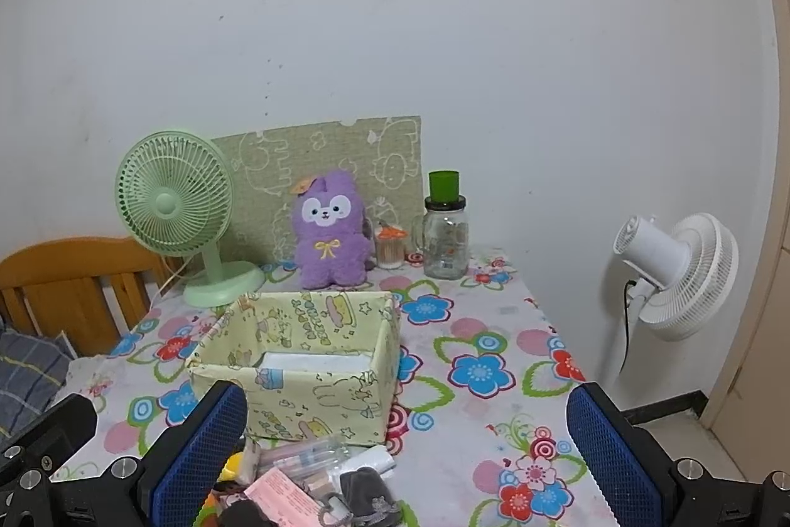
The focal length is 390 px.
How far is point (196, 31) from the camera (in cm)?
58.7
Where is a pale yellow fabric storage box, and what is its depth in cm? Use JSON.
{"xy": [309, 391], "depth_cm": 32.0}
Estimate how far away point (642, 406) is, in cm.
110.4
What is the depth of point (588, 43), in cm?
63.8
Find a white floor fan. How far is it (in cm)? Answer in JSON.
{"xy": [679, 272], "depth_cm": 63.8}
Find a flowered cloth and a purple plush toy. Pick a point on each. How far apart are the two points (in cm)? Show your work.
Flowered cloth: at (472, 366), depth ~ 46.2 cm
Purple plush toy: at (331, 237), depth ~ 66.4 cm
Difference in the image plane ~ 27.6 cm
Depth difference = 66.4 - 46.2 = 20.2 cm
Straight-line distance = sqrt(difference in the image plane**2 + depth difference**2) = sqrt(27.6**2 + 20.2**2) = 34.2 cm
